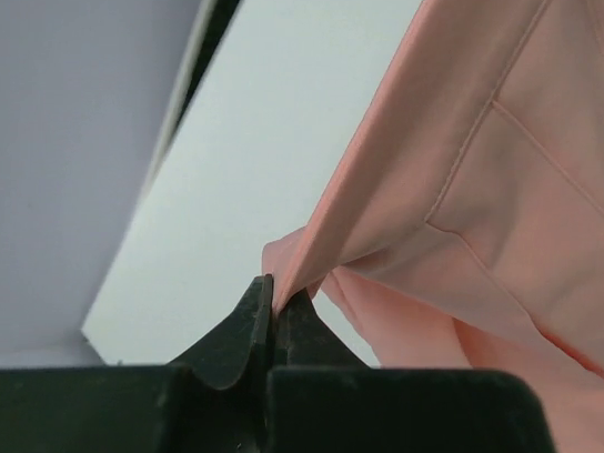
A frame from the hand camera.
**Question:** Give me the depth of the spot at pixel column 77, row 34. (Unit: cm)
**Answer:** 49.5 centimetres.

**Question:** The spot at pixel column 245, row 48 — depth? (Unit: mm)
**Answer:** It's roughly 602 millimetres from the lens.

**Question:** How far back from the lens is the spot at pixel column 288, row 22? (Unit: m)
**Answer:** Around 0.567 metres.

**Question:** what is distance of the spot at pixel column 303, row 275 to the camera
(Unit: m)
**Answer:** Roughly 0.122 metres.

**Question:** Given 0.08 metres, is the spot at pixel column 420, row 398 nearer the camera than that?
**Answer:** Yes

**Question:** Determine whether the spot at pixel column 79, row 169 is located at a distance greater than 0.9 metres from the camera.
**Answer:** No

